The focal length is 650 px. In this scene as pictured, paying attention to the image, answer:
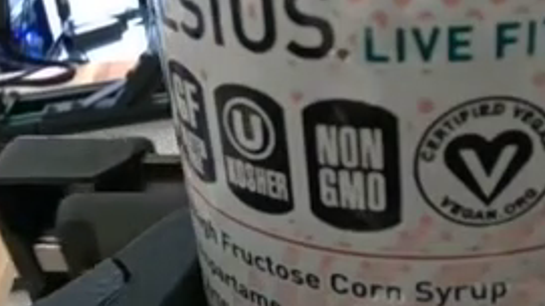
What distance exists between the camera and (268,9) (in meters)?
0.05

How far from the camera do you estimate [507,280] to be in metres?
0.06

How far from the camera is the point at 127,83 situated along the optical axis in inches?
22.74

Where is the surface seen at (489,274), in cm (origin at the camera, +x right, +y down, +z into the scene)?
(1.9, 1.1, 5.5)

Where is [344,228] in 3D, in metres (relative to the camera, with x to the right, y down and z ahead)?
(0.006, 0.006, 0.056)

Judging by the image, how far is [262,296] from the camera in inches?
2.59

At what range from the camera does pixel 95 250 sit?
146 mm

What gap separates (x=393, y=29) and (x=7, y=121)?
60.2cm

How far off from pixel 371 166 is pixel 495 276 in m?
0.01

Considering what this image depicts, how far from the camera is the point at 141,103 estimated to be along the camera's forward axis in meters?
0.58

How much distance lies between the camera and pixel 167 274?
0.246ft

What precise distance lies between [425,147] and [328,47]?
0.44 inches

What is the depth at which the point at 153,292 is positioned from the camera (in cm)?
7.1

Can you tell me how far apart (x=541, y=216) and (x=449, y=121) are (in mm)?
13

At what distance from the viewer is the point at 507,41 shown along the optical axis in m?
0.05

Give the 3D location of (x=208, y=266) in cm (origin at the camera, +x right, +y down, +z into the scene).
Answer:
(-0.7, 1.2, 7.5)
